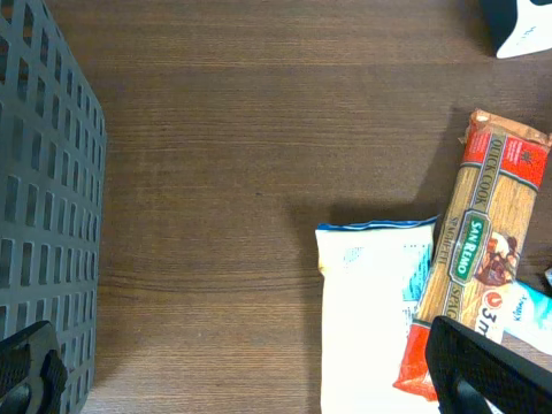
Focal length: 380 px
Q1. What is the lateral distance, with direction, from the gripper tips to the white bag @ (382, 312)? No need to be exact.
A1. Right by 0.14m.

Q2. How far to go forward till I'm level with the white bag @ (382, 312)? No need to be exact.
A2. Roughly 0.22m.

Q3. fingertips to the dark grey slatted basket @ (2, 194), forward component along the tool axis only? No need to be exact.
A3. Roughly 0.10m.

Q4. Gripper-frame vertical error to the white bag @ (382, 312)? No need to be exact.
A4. Down by 0.19m.

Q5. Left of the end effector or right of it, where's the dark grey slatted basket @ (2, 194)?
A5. Left.

